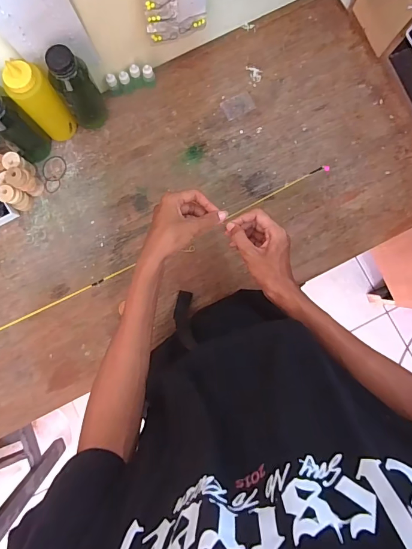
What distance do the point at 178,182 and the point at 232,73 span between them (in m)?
0.239

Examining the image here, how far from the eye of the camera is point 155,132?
2.189 feet

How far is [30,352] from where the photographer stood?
2.124 ft

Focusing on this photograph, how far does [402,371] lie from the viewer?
0.433m

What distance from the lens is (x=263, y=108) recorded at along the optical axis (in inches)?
26.32

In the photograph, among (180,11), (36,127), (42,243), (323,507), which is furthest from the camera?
(42,243)

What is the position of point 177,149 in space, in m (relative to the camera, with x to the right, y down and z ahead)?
(-0.056, -0.239, 0.667)

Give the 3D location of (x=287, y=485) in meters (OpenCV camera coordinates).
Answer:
(0.051, 0.134, 0.261)

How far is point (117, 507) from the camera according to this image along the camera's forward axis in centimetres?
32.6

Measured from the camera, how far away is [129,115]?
2.171 ft

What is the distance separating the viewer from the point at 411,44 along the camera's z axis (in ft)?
2.229

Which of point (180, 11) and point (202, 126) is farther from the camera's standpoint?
point (202, 126)

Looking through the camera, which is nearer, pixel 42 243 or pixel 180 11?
pixel 180 11

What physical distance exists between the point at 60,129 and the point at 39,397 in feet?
1.589

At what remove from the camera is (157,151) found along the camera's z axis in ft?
2.185

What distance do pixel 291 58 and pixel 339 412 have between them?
64.4 cm

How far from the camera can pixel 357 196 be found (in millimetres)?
678

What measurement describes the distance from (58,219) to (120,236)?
0.121 meters

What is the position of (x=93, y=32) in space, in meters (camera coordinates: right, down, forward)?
(-0.175, -0.379, 0.514)

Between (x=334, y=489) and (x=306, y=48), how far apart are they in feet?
2.370

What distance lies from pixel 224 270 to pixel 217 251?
3.6cm

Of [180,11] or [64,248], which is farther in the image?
[64,248]

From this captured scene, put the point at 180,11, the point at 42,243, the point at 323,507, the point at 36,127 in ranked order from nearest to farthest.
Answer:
the point at 323,507 < the point at 180,11 < the point at 36,127 < the point at 42,243
